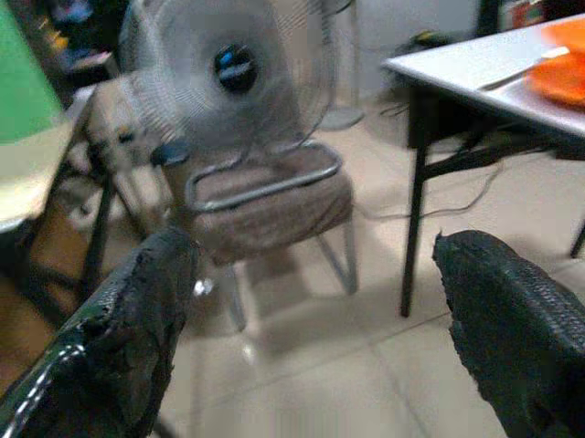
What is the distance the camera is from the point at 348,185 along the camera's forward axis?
0.890 metres

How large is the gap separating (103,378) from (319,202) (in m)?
0.824

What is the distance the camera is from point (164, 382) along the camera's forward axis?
0.078m

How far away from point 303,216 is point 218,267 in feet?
0.821

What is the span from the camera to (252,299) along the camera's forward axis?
114.0 cm

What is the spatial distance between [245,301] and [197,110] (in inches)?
23.44

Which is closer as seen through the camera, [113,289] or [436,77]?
[113,289]

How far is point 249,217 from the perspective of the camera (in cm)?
87.0

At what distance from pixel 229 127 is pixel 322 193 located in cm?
26.6

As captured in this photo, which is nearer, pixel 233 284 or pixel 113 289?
pixel 113 289

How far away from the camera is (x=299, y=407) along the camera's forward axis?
2.775ft

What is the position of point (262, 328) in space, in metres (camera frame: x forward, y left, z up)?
(1.044, 0.084, -0.317)

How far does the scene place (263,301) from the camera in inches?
44.37

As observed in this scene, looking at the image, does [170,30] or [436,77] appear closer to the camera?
[436,77]

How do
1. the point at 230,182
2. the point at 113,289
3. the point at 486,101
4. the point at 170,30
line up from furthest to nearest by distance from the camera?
the point at 230,182
the point at 170,30
the point at 486,101
the point at 113,289

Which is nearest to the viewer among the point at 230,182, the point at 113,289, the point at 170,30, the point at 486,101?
the point at 113,289

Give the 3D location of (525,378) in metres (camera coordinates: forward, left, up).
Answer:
(0.067, -0.042, -0.029)

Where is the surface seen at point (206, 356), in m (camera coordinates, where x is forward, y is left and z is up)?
(1.011, 0.235, -0.384)

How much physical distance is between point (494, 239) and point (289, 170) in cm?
87.5

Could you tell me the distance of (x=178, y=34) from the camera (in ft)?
2.446

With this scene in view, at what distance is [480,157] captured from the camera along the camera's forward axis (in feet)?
2.516

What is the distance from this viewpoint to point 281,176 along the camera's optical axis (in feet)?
3.061

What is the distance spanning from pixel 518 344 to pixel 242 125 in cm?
85.0
